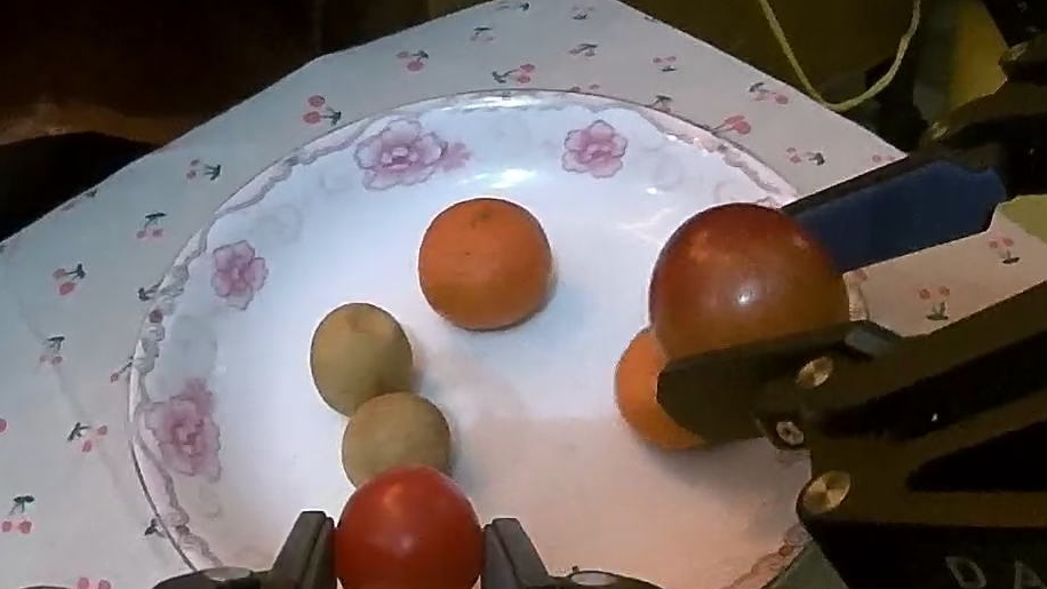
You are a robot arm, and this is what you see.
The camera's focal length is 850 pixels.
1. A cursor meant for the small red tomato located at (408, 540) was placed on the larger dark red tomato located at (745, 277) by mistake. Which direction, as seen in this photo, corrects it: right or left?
left
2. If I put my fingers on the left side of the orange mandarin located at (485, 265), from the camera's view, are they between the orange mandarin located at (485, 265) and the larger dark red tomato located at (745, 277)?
no
